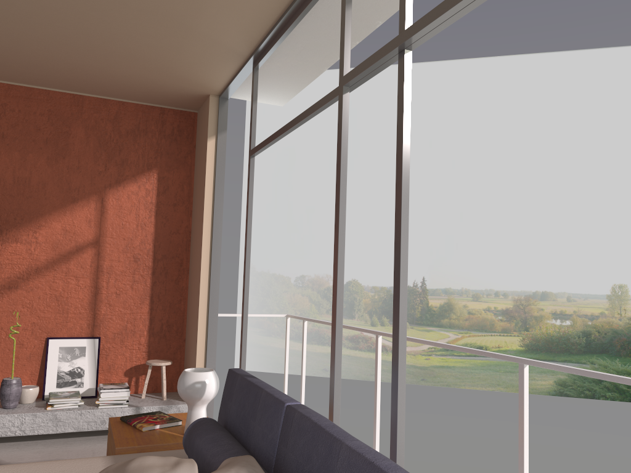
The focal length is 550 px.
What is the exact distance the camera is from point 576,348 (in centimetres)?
1943

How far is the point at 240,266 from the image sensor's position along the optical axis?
76.5 feet

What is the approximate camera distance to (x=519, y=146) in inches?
811

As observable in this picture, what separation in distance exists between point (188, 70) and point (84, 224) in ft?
5.98

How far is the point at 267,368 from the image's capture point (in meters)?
22.5

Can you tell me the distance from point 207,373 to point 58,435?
2678mm

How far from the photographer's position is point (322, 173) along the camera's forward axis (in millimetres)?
22659

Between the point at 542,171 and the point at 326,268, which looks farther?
the point at 326,268

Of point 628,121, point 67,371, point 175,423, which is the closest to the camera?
point 175,423

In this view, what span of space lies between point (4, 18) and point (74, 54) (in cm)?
63

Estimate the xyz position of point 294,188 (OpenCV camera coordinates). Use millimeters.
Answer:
(-866, -2004, 22927)

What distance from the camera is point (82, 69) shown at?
15.4ft

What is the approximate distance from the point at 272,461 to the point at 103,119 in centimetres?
435

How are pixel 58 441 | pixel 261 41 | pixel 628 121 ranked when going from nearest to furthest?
pixel 261 41 < pixel 58 441 < pixel 628 121

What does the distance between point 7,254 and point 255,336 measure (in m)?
18.3

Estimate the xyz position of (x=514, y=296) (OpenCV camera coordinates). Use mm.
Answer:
(7330, 2216, 20156)

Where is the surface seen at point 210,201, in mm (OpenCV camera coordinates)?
(-988, -333, 5137)

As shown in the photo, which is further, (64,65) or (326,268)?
(326,268)

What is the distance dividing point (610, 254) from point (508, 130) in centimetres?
578

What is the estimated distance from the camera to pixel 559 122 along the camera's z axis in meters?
20.3

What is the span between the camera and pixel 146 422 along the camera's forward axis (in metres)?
3.06

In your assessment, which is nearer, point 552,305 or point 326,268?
point 552,305

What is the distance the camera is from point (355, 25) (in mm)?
3730
